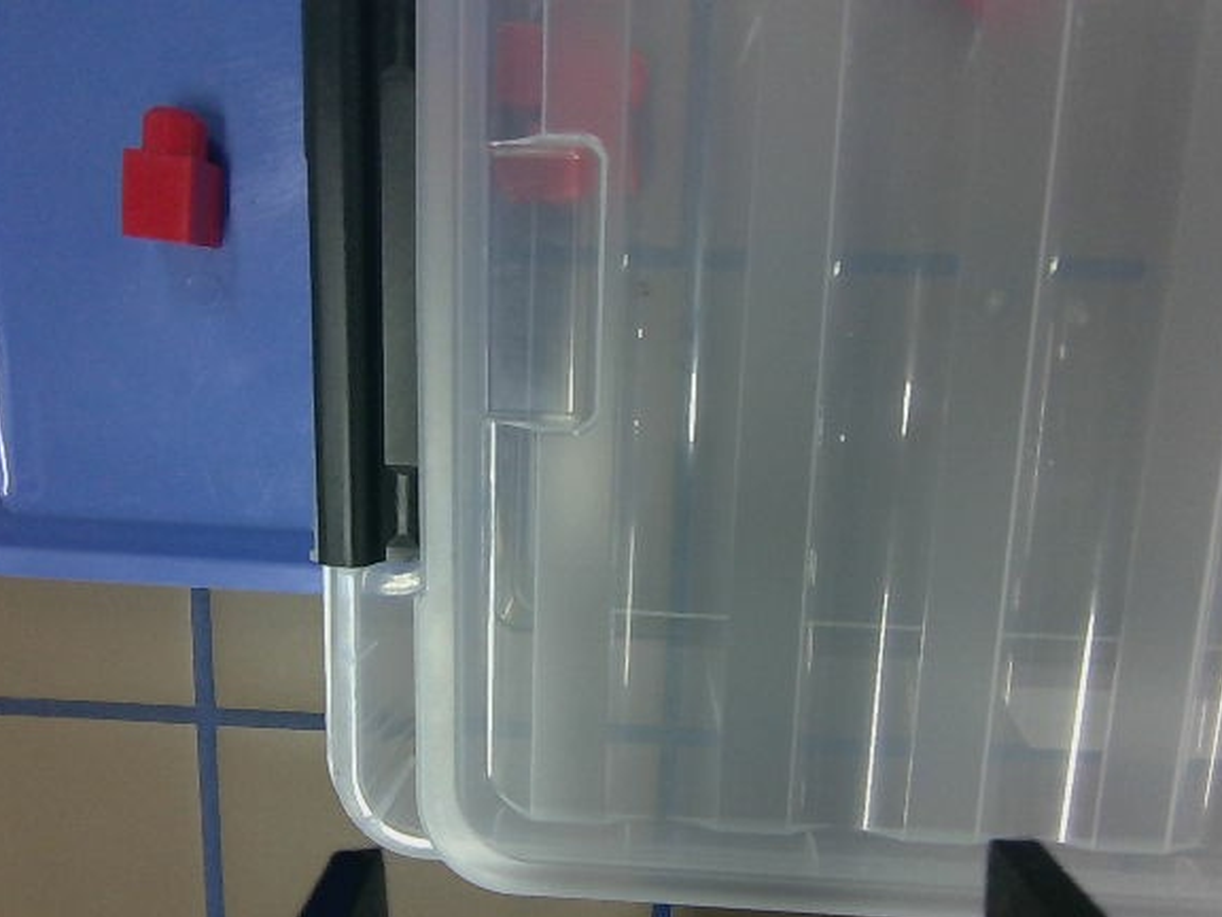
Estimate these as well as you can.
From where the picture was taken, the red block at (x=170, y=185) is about 42.4cm away.
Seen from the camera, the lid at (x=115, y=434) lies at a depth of 47.7cm.
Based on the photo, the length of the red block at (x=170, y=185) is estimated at 5.7cm.
